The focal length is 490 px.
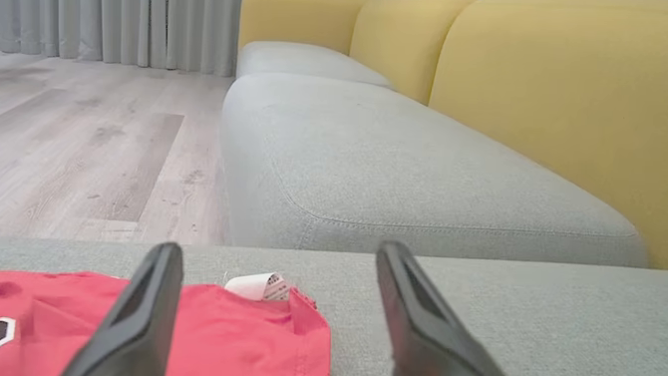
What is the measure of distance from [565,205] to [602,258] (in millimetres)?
88

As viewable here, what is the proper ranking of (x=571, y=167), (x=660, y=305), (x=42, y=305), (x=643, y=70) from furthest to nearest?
(x=571, y=167) > (x=643, y=70) > (x=660, y=305) > (x=42, y=305)

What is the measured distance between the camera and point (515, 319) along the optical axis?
356 mm

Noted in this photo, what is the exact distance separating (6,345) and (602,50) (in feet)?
3.461

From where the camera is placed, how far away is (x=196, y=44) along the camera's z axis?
3.441 m

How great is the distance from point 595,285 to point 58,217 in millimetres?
1146

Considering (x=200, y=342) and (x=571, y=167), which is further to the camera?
(x=571, y=167)

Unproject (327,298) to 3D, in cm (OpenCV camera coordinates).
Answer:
(-0.5, 7.9, 34.2)

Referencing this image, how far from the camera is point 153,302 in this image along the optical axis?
0.082m

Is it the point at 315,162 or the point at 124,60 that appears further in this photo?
the point at 124,60

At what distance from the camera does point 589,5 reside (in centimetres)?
107.0

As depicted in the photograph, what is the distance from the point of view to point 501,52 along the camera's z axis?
1310 millimetres

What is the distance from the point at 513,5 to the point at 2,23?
10.769ft

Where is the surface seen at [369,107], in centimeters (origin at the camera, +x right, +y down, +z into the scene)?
(7.7, -18.0, 113.1)

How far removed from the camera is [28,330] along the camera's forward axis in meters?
0.208

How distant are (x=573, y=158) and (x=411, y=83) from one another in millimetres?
924

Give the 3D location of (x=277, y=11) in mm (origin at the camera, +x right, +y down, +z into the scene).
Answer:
(-313, -967, 2719)

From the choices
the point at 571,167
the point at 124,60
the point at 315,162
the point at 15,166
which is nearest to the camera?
the point at 315,162

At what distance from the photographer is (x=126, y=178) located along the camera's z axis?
1443mm

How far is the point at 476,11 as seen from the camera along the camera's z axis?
1.515m

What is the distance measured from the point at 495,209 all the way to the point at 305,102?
0.529 m

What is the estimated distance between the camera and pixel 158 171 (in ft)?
5.085

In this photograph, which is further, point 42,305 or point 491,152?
point 491,152
